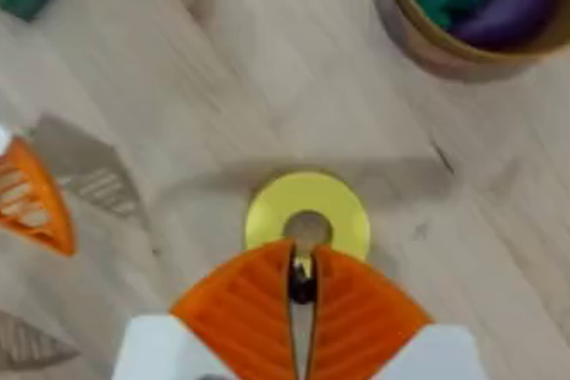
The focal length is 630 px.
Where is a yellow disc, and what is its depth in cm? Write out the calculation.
Position in the image: (303, 192)
Edges: (248, 207), (367, 218)
Size in pixels = √((367 − 248)² + (218 − 207)²) = 120 px
Physical size ≈ 8.4 cm
Distance = focal length × physical size / size in pixels = 630 × 8.4 / 120 = 44.1 cm
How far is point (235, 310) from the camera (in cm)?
16.1
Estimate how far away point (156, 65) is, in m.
0.433
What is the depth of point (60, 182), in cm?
43.8
